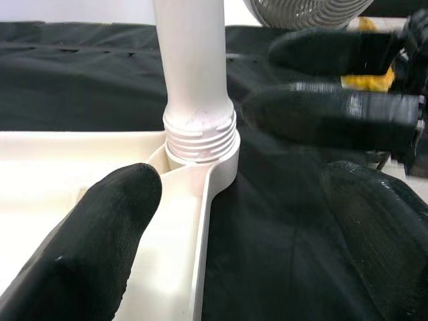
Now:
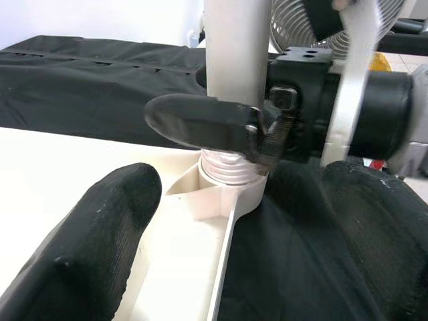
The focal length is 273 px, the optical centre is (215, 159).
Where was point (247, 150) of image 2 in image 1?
moved
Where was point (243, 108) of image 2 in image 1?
moved
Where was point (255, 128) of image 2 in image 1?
moved
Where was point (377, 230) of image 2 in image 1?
on the gripper
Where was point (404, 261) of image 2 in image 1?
on the gripper
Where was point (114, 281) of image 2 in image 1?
on the gripper
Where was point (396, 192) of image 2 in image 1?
on the gripper
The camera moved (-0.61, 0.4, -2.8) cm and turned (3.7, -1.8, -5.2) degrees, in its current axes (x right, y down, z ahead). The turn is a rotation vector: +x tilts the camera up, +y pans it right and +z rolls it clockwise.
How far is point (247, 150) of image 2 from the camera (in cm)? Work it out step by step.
Same point in image 1: it moved, so can't triangulate
Depth ≈ 12.1 cm
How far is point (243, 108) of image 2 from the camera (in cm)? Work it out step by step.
Same point in image 1: it moved, so can't triangulate
Depth ≈ 11.6 cm
